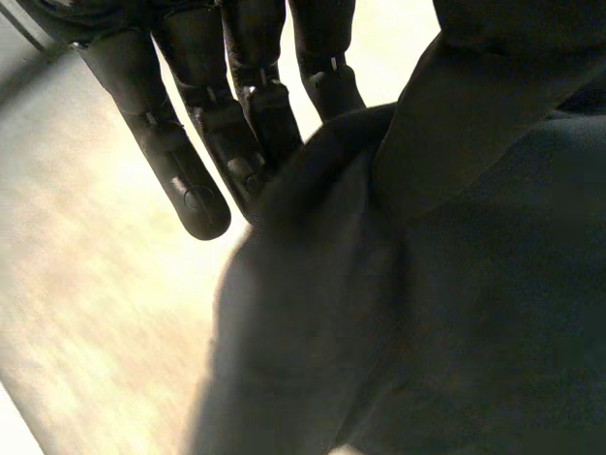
the surface at 89,202 z distance from camera - 79.7 cm.
the surface at 72,272 z distance from camera - 74.2 cm.
the surface at 136,201 z distance from camera - 77.6 cm.
the surface at 291,60 z distance from camera - 90.4 cm.
